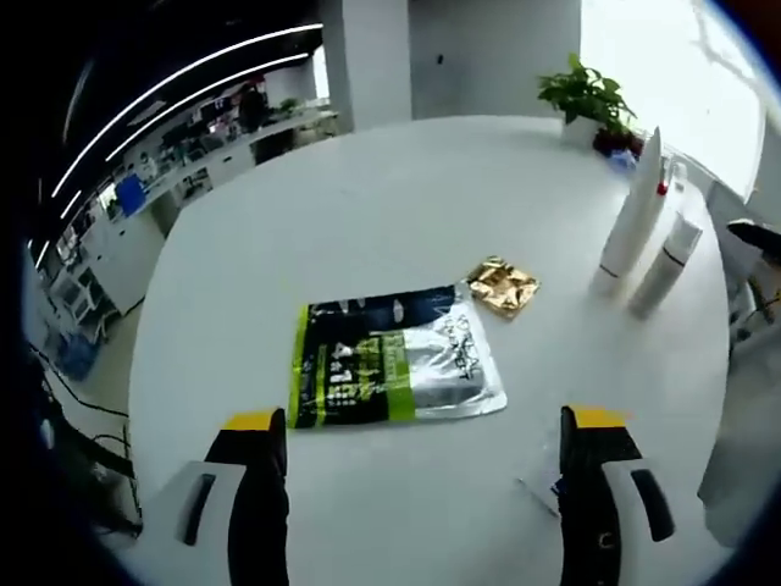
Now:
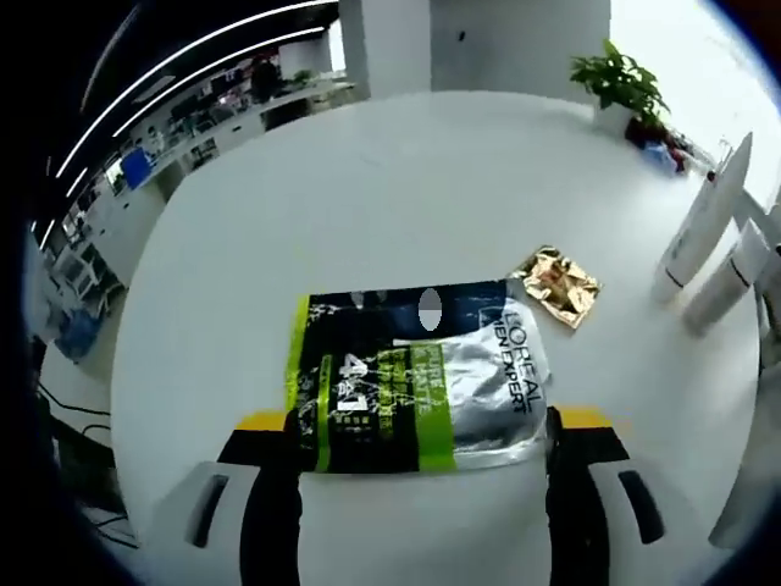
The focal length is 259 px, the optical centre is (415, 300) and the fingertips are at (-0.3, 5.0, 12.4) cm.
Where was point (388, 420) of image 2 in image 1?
[366, 387]
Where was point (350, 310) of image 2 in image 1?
[339, 314]
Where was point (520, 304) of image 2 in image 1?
[466, 302]
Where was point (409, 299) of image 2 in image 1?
[382, 304]
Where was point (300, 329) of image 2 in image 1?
[302, 328]
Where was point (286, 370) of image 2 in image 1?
[292, 359]
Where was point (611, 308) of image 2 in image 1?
[551, 300]
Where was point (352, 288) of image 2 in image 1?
[339, 298]
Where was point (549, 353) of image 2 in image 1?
[490, 337]
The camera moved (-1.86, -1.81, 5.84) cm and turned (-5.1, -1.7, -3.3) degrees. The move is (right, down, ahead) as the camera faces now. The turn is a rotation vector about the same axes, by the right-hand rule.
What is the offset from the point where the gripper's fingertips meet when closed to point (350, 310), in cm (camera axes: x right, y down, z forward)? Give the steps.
Match in image 1: (339, 314)
Lens distortion: small
Without the rotation = (339, 314) rotated by (5.1, 1.7, 3.3) degrees = (347, 287)
Parallax in y = 287 − 310 = -23 px
Pixels from centre = 287 − 300 = -13 px
Depth = (focal length × move down − pixels from centre × move ahead) ÷ parallax = (259 × (-1.81) − (-13) × 5.84) ÷ (-23) = (-468.79 − (-75.92)) ÷ (-23) = -392.87 ÷ (-23) = 17.1 cm
Right of the camera = (x − centre x) × depth ÷ focal length = (350 − 415) × 17.1 ÷ 259 = -4.3 cm
Down from the camera = (y − centre y) × depth ÷ focal length = (310 − 300) × 17.1 ÷ 259 = 0.7 cm
From the fingertips = (right, down, depth) − fingertips = (-4.3, 0.7, 17.1) − (-0.3, 5.0, 12.4) = (-4.0, -4.3, 4.7) cm
Between the fingers? no
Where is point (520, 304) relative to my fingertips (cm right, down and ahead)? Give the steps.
Match in image 1: (466, 302)
Lens distortion: too large to triangulate
Depth ≈ 16.5 cm
Right of the camera ≈ 7.1 cm
Down from the camera ≈ 0.3 cm
From the fingertips = (right, down, depth) − fingertips = (7.1, 0.3, 16.5) − (-0.3, 5.0, 12.4) = (7.4, -4.7, 4.1) cm
Between the fingers? no
